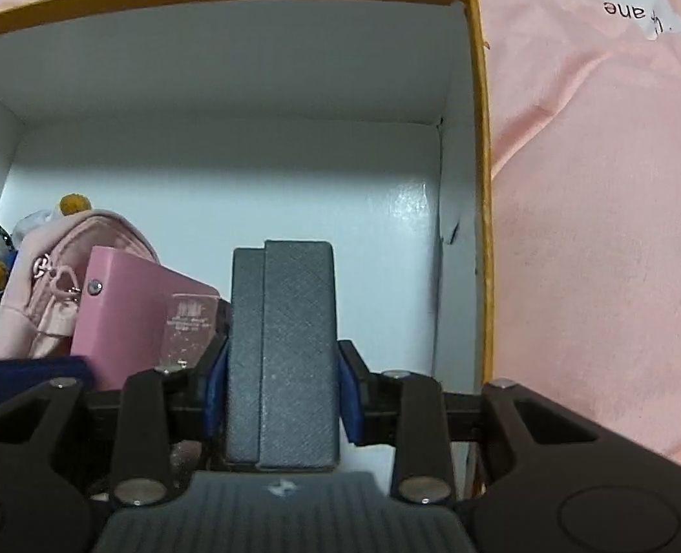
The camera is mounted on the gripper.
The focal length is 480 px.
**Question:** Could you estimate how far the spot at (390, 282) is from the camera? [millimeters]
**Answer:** around 248 millimetres

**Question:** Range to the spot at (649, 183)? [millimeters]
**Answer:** around 209 millimetres

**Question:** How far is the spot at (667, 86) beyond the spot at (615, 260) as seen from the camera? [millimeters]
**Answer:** around 45 millimetres

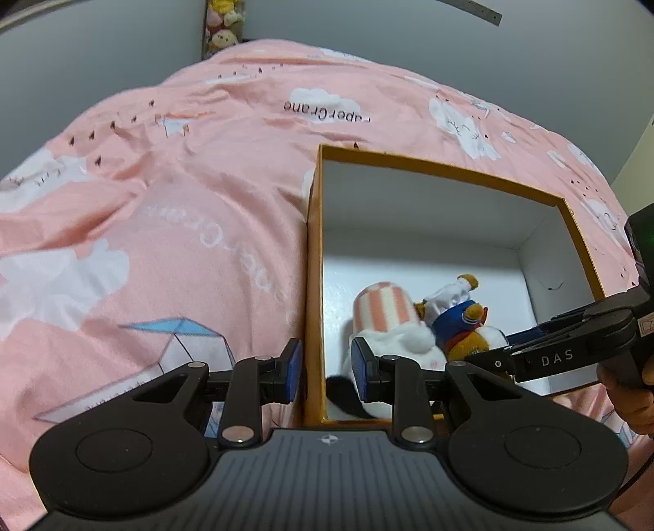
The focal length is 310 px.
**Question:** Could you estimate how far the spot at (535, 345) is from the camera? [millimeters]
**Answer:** around 159 millimetres

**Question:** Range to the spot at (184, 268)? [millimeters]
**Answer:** around 185 millimetres

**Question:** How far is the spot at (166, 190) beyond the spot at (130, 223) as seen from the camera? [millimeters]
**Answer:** around 44 millimetres

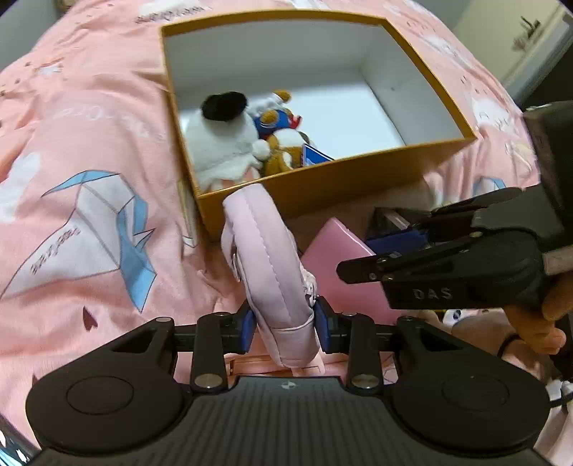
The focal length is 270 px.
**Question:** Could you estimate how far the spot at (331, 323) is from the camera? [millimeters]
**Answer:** around 104 millimetres

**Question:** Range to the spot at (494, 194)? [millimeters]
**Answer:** around 161 millimetres

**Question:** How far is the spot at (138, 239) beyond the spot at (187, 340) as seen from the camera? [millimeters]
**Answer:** around 91 millimetres

